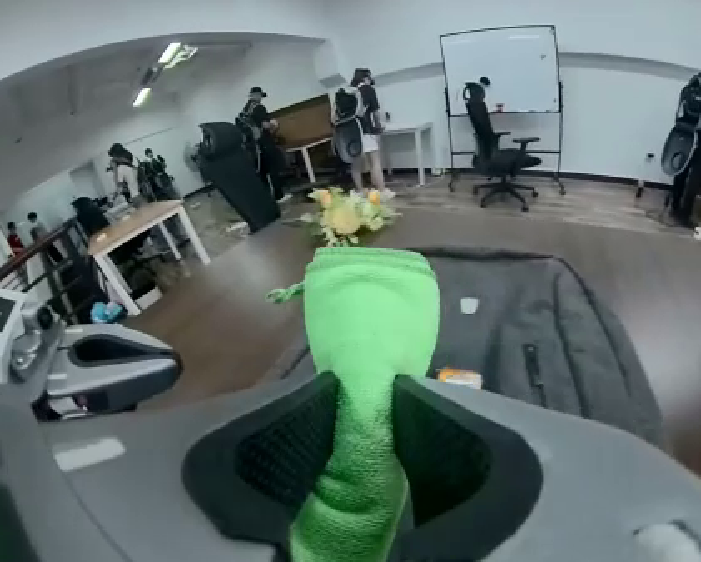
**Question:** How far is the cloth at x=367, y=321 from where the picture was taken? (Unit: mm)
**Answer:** 108 mm

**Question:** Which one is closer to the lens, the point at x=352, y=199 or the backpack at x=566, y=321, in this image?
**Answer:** the backpack at x=566, y=321

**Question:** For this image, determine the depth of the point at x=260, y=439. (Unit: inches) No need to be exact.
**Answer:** 3 in

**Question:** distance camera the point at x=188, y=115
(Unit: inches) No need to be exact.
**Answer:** 204 in

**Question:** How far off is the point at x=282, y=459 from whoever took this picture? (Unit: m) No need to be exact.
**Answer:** 0.08 m

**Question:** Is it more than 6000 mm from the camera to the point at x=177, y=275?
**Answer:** no

